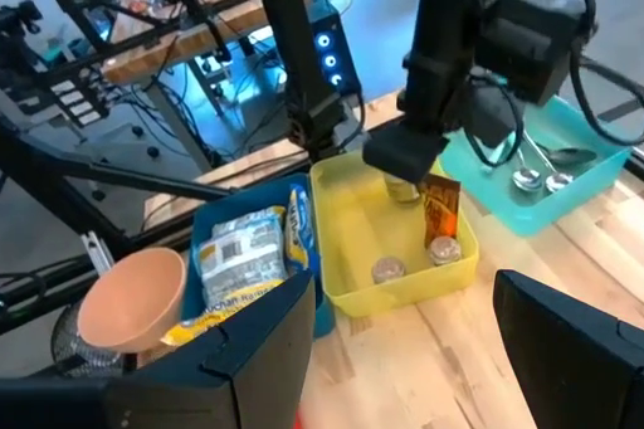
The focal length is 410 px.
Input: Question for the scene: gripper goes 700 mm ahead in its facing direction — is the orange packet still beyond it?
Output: no
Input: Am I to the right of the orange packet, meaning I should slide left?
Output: no
